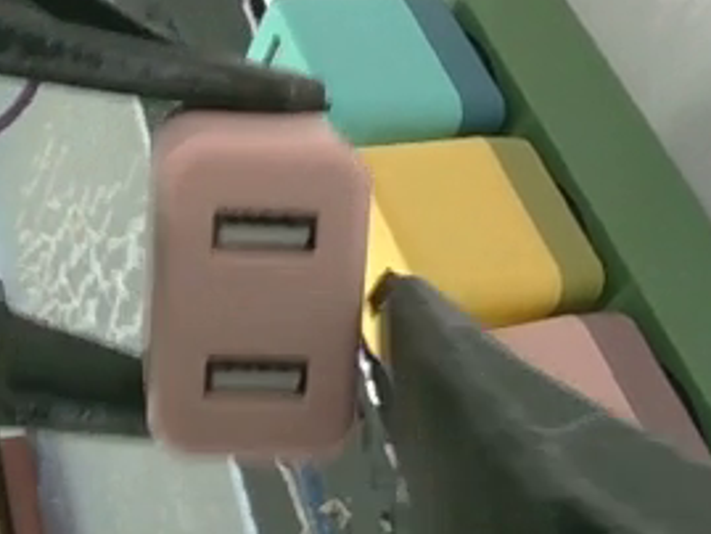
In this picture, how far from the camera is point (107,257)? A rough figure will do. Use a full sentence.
The z-distance from the camera to point (107,257) is 0.60 m.
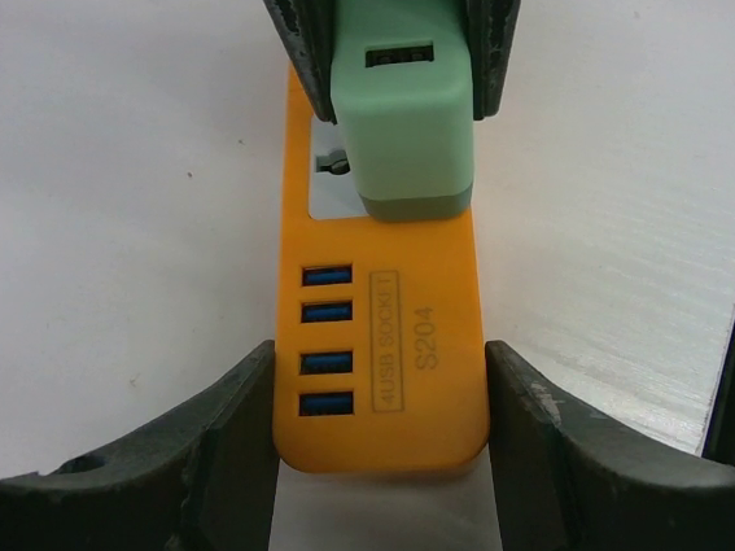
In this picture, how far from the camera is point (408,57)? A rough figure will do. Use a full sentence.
The z-distance from the camera to point (408,57) is 0.10 m.
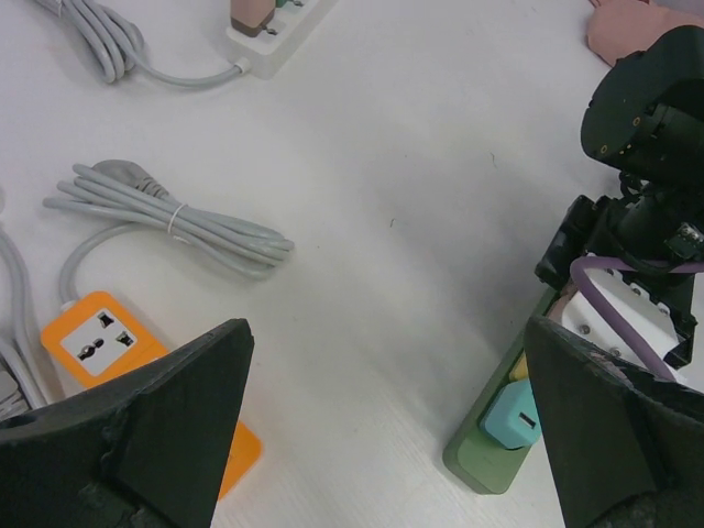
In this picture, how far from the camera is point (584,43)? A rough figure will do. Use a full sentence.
The z-distance from the camera to point (584,43) is 0.57 m.
